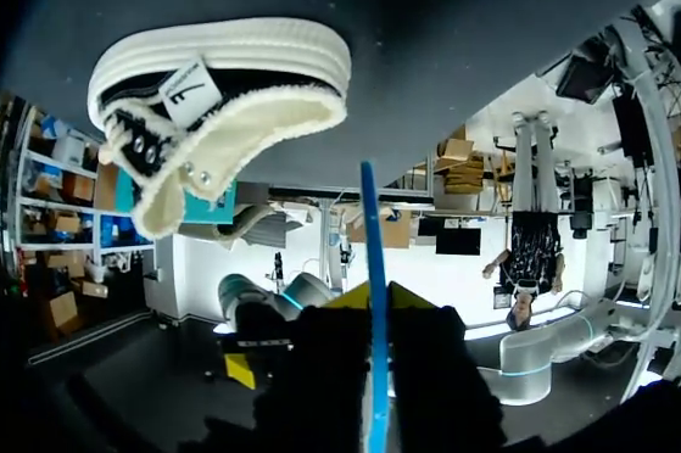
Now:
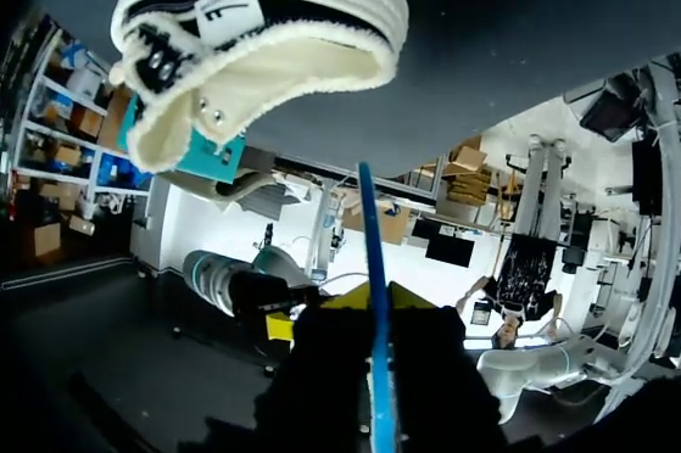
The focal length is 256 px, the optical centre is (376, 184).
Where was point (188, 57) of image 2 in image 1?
[166, 141]
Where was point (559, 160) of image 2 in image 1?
[546, 131]
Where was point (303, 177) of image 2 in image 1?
[300, 201]
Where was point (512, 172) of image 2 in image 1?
[502, 153]
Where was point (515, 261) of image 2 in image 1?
[522, 238]
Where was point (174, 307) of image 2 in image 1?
[201, 352]
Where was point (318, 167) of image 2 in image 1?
[311, 189]
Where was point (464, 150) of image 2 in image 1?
[451, 142]
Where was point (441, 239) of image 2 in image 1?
[448, 233]
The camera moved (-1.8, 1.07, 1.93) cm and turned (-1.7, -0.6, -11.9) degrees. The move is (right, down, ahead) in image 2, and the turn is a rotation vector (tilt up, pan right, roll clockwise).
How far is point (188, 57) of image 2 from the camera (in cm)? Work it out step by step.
Same point in image 1: (166, 141)
Lens distortion: too large to triangulate
Depth ≈ 9.0 cm
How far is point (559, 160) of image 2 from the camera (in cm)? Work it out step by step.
Same point in image 1: (546, 131)
Lens distortion: too large to triangulate
Depth ≈ 162.2 cm
